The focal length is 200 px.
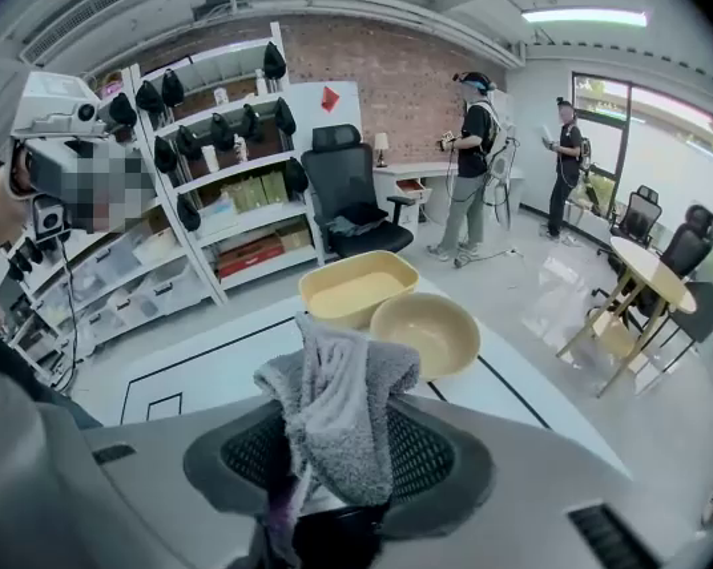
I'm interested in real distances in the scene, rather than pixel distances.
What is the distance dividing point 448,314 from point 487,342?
7.5 cm

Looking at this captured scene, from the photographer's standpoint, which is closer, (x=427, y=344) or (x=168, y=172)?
(x=427, y=344)

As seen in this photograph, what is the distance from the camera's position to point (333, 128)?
4.160 ft

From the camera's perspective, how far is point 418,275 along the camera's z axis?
294mm

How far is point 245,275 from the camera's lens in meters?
1.711

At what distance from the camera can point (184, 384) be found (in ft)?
0.696

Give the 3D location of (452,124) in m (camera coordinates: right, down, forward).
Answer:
(1.491, -2.414, 2.480)

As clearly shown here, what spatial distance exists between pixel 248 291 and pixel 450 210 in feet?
6.605

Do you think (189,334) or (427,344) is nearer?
(427,344)

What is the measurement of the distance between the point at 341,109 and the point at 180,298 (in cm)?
205.2

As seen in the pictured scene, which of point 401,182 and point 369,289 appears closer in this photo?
point 369,289

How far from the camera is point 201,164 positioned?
1.358 meters

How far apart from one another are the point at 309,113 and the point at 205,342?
169.5cm

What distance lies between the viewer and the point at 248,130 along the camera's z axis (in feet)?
3.533

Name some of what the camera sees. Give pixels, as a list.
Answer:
- cloth [341,408]

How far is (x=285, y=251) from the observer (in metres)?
1.910

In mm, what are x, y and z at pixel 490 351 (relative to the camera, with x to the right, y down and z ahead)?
(177, 86, 234)

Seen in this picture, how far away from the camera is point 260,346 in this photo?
0.270 m
